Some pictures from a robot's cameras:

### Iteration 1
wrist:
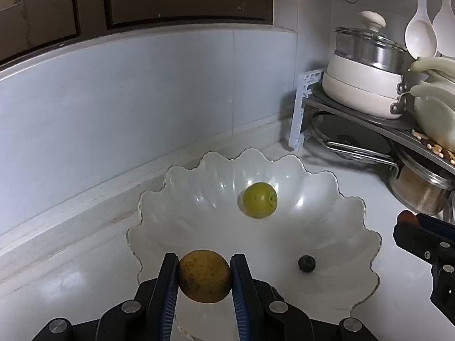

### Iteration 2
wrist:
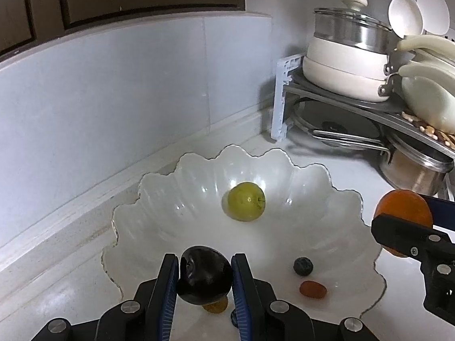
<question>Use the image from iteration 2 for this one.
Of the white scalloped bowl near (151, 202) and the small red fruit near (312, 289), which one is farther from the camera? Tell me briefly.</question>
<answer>I'd go with the white scalloped bowl.</answer>
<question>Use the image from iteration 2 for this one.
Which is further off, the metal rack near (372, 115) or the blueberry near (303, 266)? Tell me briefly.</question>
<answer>The metal rack is more distant.</answer>
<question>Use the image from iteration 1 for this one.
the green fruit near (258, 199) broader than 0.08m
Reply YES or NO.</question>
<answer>NO</answer>
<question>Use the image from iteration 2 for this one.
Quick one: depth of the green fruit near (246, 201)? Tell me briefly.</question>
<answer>It's about 0.291m away.</answer>
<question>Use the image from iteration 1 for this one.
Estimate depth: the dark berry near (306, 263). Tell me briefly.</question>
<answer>Approximately 0.265m.</answer>
